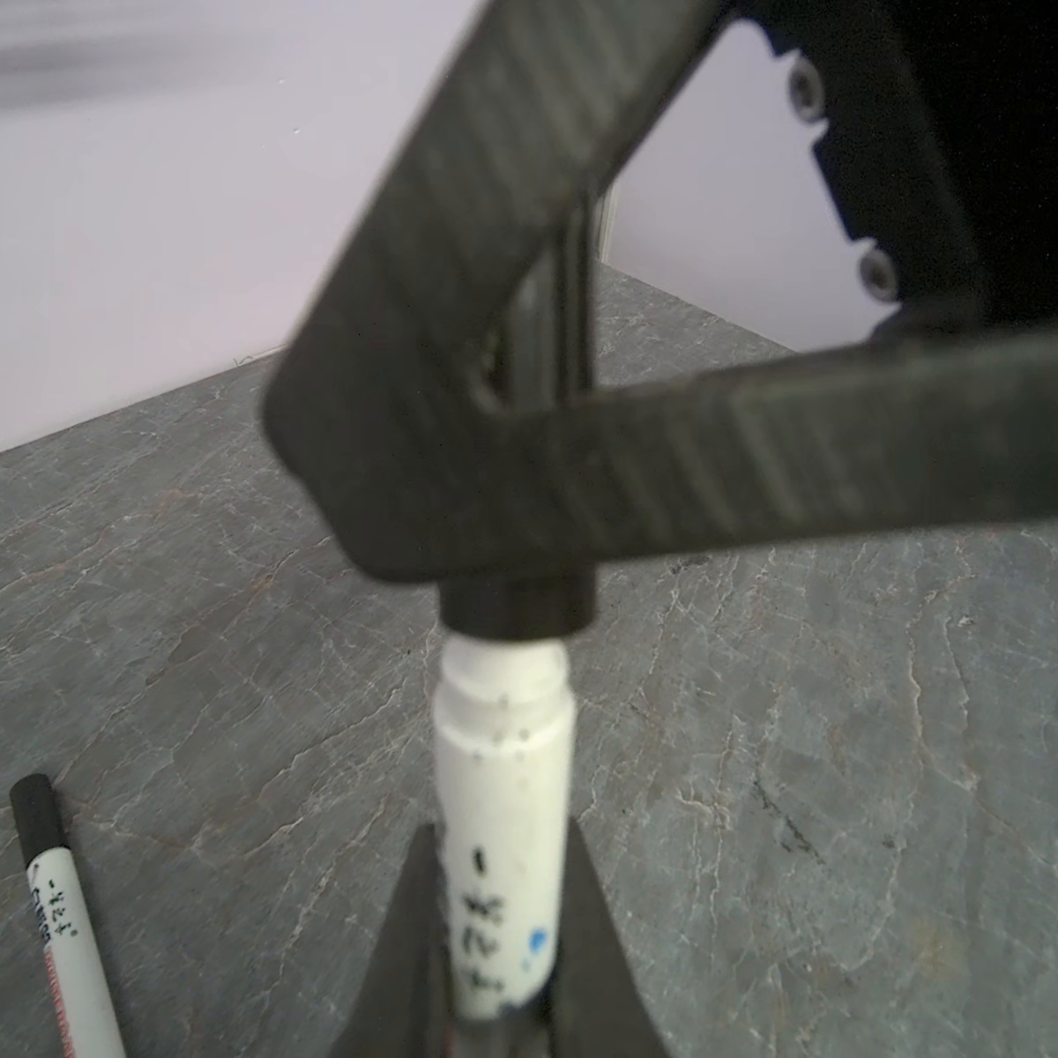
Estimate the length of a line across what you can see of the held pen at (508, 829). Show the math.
True size: about 1.2 cm
Endpoints: (441, 825), (567, 834)
Size in the image = sqrt((567 - 441)^2 + (834 - 825)^2) = 126 px
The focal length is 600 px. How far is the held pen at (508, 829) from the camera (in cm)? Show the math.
Depth = focal length * true size / size in the image = 600 * 1.2 / 126 = 5.7 cm
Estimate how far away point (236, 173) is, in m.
0.43
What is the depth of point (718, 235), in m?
0.56
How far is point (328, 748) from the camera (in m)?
0.26
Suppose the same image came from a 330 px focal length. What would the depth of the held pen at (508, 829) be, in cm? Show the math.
Depth = focal length * true size / size in the image = 330 * 1.2 / 126 = 3.1 cm
